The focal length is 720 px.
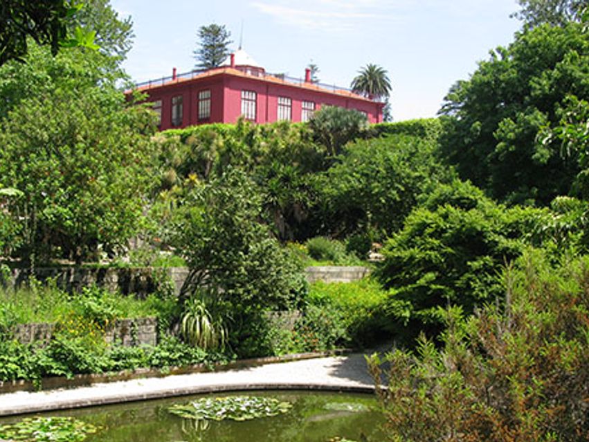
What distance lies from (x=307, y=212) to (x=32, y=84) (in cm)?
1146

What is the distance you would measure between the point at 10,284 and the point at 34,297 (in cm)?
92

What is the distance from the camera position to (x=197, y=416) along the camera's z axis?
11.7 metres

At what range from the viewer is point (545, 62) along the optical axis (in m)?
21.6

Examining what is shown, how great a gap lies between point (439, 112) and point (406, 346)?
9.67 meters

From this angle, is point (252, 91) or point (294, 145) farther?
point (252, 91)

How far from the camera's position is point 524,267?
18.3 ft

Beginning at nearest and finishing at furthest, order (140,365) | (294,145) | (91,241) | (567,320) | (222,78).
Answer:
1. (567,320)
2. (140,365)
3. (91,241)
4. (294,145)
5. (222,78)

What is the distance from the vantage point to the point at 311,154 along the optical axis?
31.9 metres

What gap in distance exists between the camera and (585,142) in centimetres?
739

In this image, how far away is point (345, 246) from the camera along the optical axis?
85.3 ft

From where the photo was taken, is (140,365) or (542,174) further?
(542,174)

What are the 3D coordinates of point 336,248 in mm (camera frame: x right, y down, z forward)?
(1438, 950, 25204)

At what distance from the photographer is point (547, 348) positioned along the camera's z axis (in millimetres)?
4630

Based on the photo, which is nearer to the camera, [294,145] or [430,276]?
[430,276]

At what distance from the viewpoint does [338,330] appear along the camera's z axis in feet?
60.5

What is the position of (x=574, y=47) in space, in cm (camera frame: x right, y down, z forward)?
(808, -501, 2126)

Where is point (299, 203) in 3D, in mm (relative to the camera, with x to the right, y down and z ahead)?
(188, -703, 28821)

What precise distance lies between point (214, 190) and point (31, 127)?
4480 millimetres

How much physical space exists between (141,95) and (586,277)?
32734 mm

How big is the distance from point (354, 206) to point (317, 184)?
2.33 metres

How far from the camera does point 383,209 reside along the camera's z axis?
25816mm

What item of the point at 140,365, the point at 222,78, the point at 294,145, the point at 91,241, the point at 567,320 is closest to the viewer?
the point at 567,320
